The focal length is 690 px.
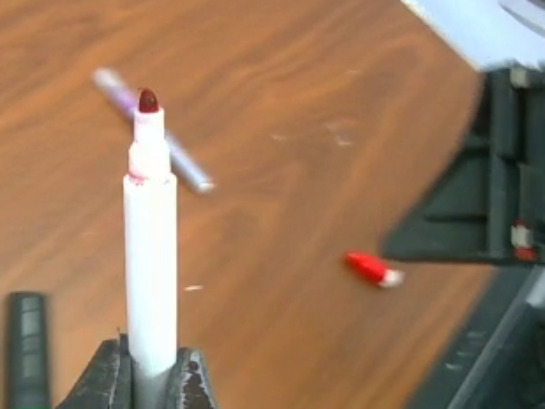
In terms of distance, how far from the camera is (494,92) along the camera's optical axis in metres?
0.37

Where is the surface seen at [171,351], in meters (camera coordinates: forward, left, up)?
(0.126, 0.019, -0.028)

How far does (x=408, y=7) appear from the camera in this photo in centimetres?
75.0

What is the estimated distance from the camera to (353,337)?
1.643ft

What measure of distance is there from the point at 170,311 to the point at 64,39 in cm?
43.9

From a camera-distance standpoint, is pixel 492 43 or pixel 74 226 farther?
pixel 492 43

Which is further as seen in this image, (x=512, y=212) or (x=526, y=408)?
(x=526, y=408)

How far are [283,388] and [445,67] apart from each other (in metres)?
0.41

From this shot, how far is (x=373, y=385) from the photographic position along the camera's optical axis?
0.49 m

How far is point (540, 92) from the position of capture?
0.35 metres

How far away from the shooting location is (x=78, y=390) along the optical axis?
108mm

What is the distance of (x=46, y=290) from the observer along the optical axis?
0.41m

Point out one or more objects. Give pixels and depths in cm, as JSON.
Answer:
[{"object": "thin white pen", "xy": [149, 261], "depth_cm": 11.6}]

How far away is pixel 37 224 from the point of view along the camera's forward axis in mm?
426

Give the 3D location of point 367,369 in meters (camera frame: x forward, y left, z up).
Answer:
(0.493, -0.067, -0.117)

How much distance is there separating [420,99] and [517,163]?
1.062 feet

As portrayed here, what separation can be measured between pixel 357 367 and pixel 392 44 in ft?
1.15

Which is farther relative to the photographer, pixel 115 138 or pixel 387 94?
pixel 387 94
